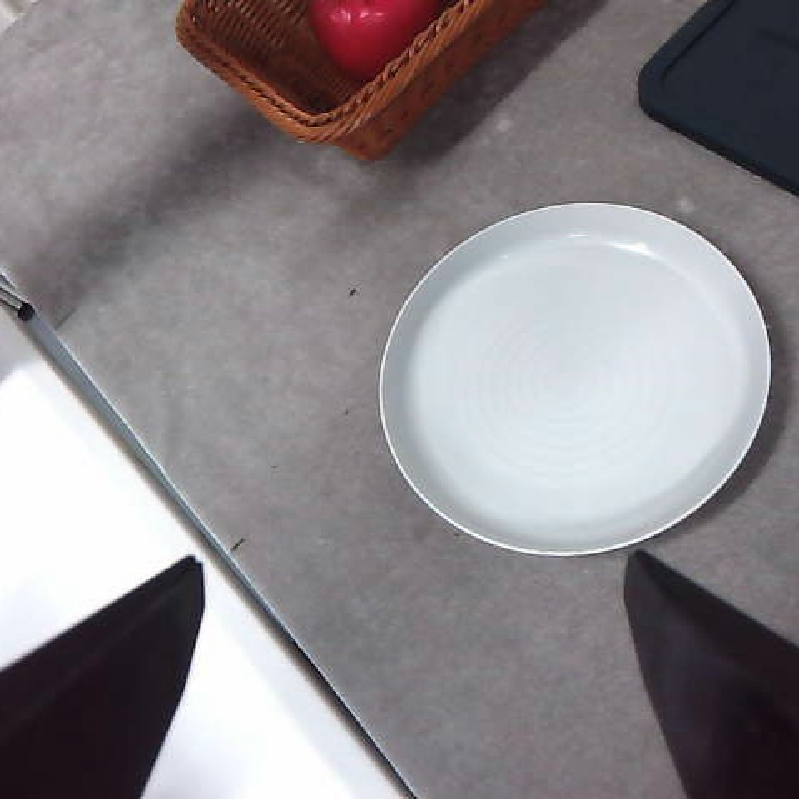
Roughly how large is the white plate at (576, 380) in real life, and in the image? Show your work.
Actual size ≈ 18.6 cm
Opposite edges: (378, 380), (771, 380)
Size in pixels = 771 − 378 = 393 px
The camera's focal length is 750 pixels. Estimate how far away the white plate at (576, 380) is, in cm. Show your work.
Distance = focal length × actual size ÷ size in pixels = 750 × 18.6 ÷ 393 = 35.5 cm
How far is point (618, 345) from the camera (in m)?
0.372
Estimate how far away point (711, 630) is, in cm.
9.4
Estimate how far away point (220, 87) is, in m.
0.559
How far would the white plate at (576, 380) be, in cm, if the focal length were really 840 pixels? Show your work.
Distance = focal length × actual size ÷ size in pixels = 840 × 18.6 ÷ 393 = 39.8 cm
